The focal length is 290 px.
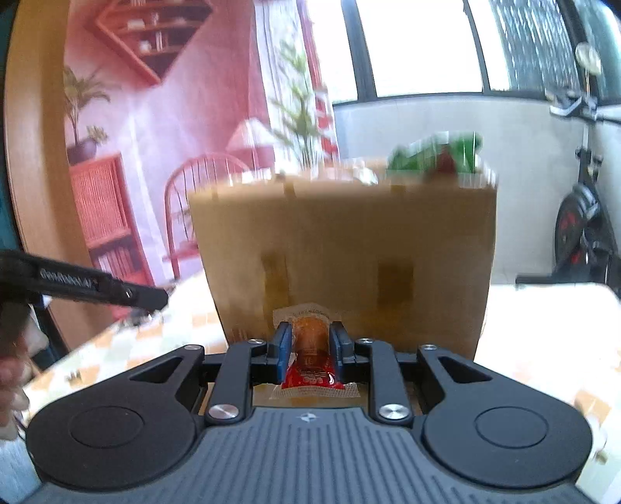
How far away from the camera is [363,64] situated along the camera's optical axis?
1512 millimetres

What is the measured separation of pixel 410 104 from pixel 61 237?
5.972 feet

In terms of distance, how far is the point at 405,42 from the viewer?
135.5 centimetres

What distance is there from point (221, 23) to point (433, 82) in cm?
122.3

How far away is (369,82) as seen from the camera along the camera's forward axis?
1.544 meters

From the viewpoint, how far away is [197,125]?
1.003 meters

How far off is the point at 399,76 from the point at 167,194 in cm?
147.4

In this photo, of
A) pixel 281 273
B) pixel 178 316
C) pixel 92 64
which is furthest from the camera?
pixel 92 64

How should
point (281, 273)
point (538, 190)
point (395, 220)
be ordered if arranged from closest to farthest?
point (395, 220) < point (281, 273) < point (538, 190)

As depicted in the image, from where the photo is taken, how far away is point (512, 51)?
1.075 metres

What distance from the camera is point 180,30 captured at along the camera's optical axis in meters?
0.835

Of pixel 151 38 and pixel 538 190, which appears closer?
pixel 151 38

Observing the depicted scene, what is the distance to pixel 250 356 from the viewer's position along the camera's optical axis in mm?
88

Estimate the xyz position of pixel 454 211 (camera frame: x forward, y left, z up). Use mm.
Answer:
(180, -101, 32)

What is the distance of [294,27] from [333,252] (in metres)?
1.492

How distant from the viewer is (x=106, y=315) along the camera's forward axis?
3.135ft

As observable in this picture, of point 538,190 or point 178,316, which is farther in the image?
point 538,190

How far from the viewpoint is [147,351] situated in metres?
0.394

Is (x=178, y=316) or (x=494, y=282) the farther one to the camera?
(x=494, y=282)

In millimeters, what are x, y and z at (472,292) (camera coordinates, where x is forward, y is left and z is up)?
(193, -124, -26)

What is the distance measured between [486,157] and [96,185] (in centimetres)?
180.2

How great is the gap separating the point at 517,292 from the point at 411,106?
134.7 centimetres

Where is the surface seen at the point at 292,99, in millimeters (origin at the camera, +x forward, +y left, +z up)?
(1233, 69, 753)
